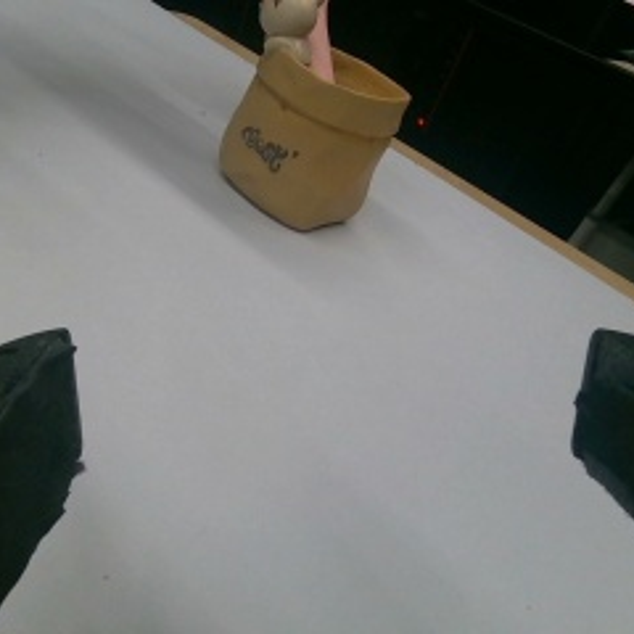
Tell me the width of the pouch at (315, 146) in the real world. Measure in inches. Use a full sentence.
The real-world width of the pouch at (315, 146) is close to 3 in.
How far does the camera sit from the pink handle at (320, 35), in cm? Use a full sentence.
From the viewpoint of this photo, the pink handle at (320, 35) is 29 cm away.
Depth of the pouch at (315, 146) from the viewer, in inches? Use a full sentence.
Along the camera's viewing axis, the pouch at (315, 146) is 11 in out.
